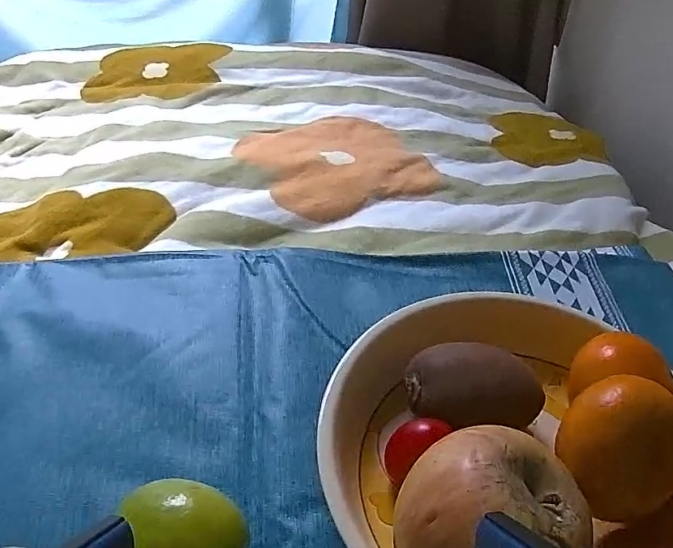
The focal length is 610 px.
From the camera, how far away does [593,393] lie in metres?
0.218

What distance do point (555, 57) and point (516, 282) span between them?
123.8 centimetres

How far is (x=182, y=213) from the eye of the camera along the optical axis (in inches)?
29.28

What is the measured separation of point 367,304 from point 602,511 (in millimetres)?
185

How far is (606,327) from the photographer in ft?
1.005

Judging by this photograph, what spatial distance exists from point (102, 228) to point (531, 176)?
621 mm

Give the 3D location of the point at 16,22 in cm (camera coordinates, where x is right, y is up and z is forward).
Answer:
(-81.8, 70.7, 134.9)

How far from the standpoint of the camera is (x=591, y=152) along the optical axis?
38.54 inches

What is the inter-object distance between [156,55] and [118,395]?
40.64 inches

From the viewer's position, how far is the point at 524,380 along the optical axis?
265 millimetres

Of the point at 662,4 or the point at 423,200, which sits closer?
the point at 423,200

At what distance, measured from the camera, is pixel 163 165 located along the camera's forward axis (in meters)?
0.808

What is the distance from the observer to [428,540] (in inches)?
6.88

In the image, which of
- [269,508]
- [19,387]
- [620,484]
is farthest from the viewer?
[19,387]

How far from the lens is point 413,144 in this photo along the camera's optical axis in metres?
0.946

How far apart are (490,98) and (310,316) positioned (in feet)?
3.132

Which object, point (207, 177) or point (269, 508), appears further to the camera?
point (207, 177)

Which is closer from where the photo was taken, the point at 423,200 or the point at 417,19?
the point at 423,200

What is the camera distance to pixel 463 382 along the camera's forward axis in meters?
0.259

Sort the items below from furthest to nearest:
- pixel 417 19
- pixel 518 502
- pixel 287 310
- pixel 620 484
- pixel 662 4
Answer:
pixel 417 19 > pixel 662 4 > pixel 287 310 > pixel 620 484 > pixel 518 502

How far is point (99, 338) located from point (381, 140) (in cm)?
70.3

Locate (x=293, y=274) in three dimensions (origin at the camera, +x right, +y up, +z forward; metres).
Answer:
(-0.025, 0.000, 0.364)

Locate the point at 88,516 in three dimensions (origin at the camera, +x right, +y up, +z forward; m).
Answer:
(-0.106, -0.101, 0.228)
